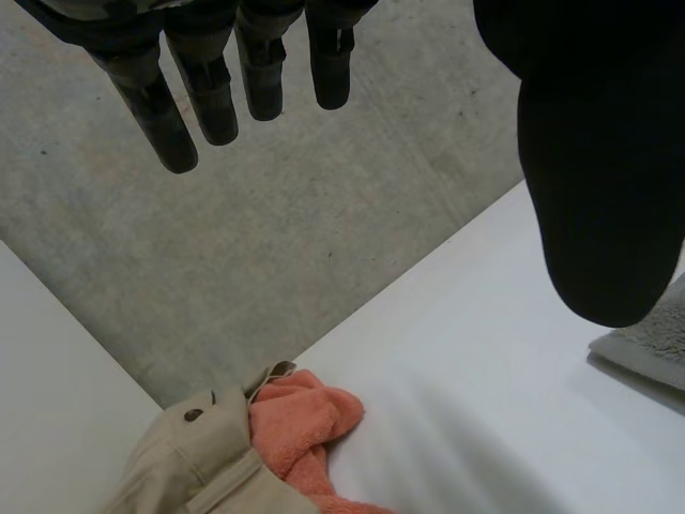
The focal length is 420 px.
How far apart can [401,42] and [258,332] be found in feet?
1.667

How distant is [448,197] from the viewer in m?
0.695

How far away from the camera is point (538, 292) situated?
390mm

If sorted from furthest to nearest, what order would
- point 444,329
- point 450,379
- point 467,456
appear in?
1. point 444,329
2. point 450,379
3. point 467,456

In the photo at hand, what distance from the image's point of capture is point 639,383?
248 millimetres

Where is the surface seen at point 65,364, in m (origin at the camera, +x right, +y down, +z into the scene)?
(-0.363, 0.136, 0.544)

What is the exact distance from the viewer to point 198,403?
43.5cm

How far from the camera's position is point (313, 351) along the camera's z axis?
0.656 metres

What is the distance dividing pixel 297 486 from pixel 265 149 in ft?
1.561

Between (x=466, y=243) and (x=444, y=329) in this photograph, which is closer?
(x=444, y=329)

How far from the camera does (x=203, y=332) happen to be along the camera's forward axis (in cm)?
65.9

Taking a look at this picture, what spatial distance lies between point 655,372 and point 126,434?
578 mm

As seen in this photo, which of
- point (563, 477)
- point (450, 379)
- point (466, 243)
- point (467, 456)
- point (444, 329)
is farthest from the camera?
point (466, 243)

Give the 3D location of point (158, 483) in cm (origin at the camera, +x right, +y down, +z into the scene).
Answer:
(-11.4, 13.8, 25.8)

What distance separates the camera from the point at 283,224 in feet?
2.154

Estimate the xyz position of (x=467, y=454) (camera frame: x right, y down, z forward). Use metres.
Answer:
(0.084, 0.132, 0.284)

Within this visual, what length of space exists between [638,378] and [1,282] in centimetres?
70.1

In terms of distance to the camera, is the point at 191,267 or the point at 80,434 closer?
the point at 80,434

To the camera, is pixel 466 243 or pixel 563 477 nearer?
pixel 563 477

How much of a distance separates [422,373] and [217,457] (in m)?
0.202

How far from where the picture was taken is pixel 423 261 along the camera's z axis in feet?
2.251

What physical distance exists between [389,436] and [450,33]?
23.83 inches

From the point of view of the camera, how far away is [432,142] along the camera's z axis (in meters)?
0.678
